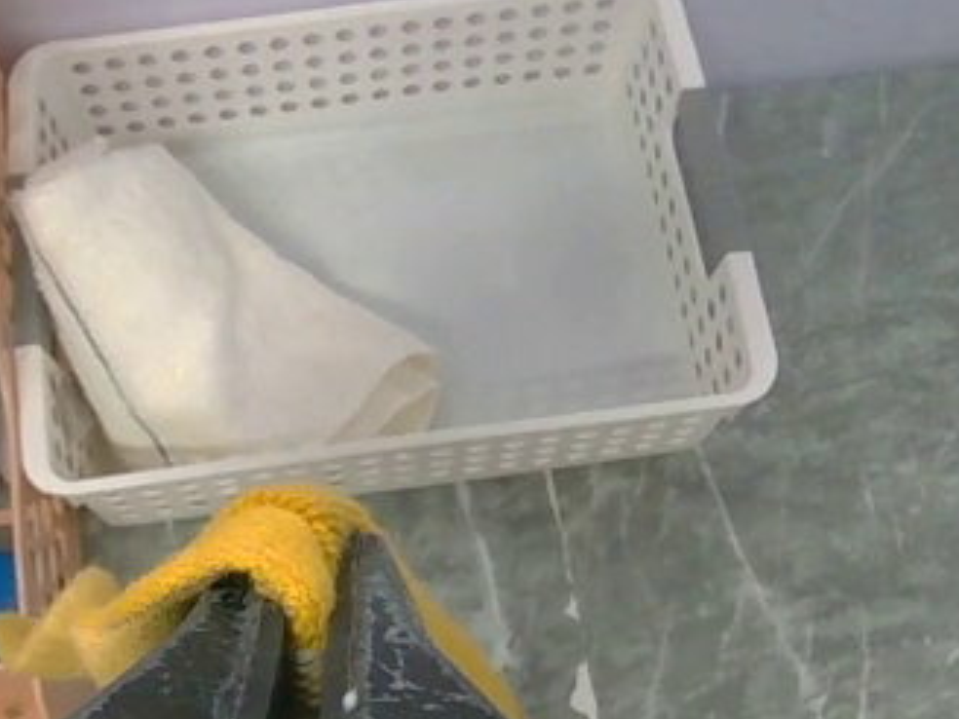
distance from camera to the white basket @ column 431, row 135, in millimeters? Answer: about 623 millimeters
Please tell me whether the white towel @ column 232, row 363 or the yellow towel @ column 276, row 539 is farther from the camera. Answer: the white towel
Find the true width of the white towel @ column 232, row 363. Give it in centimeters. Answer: about 15.1 centimeters
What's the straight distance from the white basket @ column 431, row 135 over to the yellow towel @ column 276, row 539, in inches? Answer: about 20.3 inches
